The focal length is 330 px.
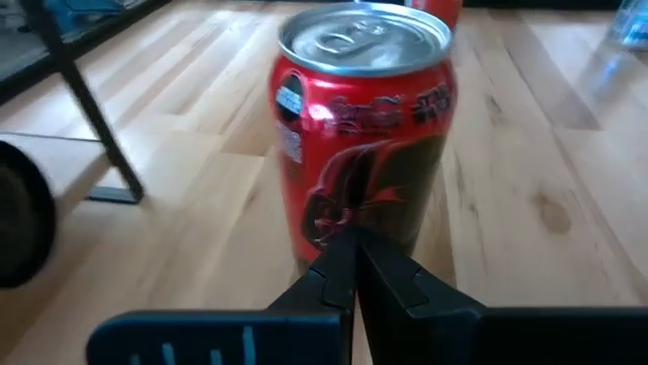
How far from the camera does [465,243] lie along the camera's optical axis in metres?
0.193

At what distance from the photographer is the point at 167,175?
240 mm

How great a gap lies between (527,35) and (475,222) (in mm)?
335

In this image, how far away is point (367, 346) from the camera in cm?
15.4

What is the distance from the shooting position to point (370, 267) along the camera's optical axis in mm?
81

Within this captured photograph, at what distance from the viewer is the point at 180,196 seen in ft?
0.736

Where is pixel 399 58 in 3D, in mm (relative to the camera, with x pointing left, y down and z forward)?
(-23, -40, 102)

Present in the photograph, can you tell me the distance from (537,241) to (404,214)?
113 millimetres

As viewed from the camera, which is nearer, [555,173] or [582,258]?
[582,258]

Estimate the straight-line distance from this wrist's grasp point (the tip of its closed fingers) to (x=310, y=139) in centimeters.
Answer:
3.8

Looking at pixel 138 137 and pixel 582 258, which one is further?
pixel 138 137

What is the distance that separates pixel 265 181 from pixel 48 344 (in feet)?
0.468

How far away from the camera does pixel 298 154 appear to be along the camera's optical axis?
0.387 feet

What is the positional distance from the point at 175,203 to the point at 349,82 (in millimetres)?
168

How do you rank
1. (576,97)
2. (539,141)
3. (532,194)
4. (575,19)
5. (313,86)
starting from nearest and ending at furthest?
(313,86)
(532,194)
(539,141)
(576,97)
(575,19)

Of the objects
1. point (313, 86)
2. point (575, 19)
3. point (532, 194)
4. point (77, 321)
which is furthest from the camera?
point (575, 19)

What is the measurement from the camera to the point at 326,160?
0.114m

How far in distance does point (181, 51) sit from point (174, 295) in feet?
1.073

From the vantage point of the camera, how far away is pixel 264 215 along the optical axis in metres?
0.211

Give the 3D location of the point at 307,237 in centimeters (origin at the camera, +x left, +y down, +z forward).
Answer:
(0.8, 2.3, 14.6)

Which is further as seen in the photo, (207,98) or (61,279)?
(207,98)

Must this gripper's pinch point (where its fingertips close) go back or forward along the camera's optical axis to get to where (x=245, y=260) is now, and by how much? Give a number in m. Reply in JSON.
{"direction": "forward", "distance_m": 0.078}

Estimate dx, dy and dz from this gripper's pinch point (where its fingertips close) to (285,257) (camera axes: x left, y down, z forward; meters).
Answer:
(0.034, 0.022, 0.080)

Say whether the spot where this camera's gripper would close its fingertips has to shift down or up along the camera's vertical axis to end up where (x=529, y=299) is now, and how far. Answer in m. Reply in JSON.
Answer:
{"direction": "down", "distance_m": 0.040}

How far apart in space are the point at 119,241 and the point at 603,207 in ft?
1.006

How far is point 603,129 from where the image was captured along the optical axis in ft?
0.883

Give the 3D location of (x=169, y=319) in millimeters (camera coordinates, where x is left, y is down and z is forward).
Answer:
(17, 14, 35)
